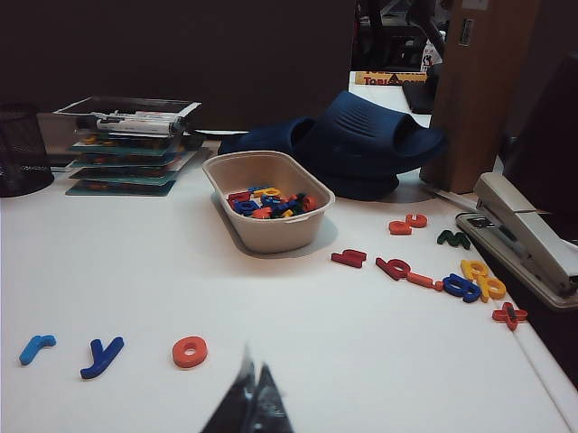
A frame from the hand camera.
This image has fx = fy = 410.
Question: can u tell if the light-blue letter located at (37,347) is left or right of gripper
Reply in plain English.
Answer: In this image, the light-blue letter located at (37,347) sits on the gripper's left.

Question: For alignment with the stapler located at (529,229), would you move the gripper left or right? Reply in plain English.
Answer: Relative to the end effector, the stapler located at (529,229) falls on the right.

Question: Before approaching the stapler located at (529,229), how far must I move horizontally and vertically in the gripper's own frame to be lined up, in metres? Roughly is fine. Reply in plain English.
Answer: The sideways and vertical offset from the gripper's axis to the stapler located at (529,229) is 0.22 m right and 0.13 m down.

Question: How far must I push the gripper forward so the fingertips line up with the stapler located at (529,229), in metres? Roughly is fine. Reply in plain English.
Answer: In the pointing direction, the distance still to close between the jaws and the stapler located at (529,229) is 0.25 m.

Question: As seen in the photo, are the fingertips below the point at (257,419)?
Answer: No.

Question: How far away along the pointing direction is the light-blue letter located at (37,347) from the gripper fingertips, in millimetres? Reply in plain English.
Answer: Looking down the gripper's axis, the fingertips are behind the light-blue letter located at (37,347) by 140 mm.

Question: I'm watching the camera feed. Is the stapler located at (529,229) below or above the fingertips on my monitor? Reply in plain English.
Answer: In the photo, the stapler located at (529,229) is above the fingertips.

